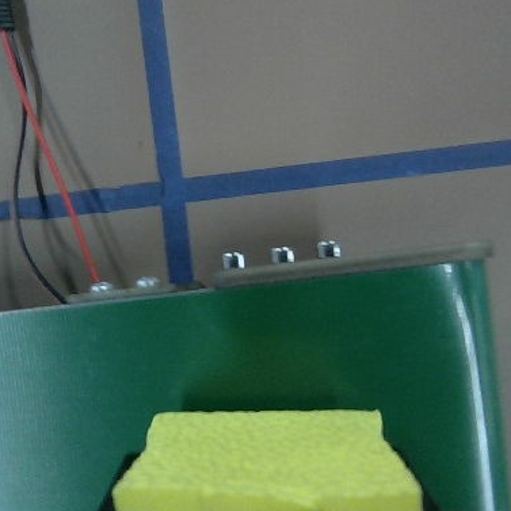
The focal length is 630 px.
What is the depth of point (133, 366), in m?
0.184
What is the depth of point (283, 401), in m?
0.182
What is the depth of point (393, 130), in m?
0.247
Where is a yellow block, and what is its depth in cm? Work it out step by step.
Pixel: (266, 495)
Edges: (114, 495), (420, 495)
Span in pixels = 420 - 114 = 306 px
True span: about 6.2 cm
Depth = focal length * true span / span in pixels = 630 * 6.2 / 306 = 12.8 cm
